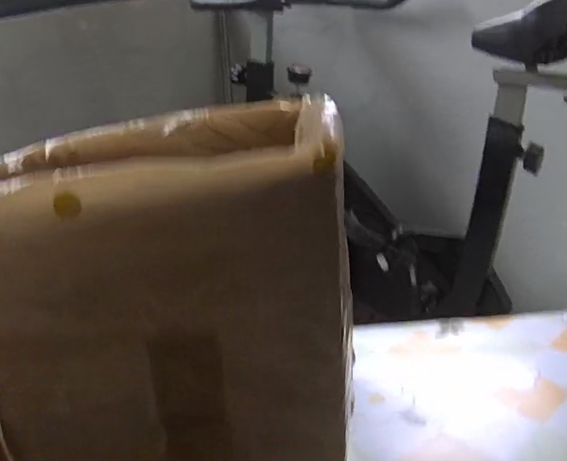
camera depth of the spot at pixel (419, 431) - 14.5 inches
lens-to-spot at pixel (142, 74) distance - 56.2 inches
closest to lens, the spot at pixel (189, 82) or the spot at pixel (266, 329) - The spot at pixel (266, 329)
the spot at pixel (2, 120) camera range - 45.6 inches
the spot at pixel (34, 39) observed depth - 47.0 inches
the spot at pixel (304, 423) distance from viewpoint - 8.5 inches
